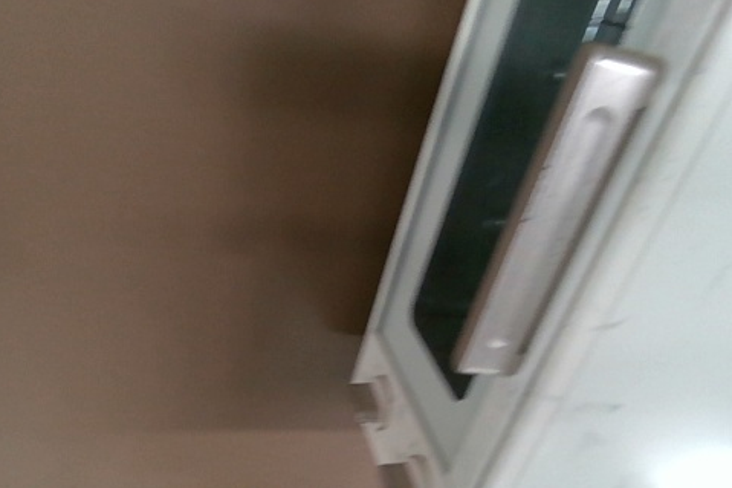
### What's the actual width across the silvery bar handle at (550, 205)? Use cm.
2.8 centimeters

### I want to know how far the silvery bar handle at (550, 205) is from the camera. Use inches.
8.4 inches

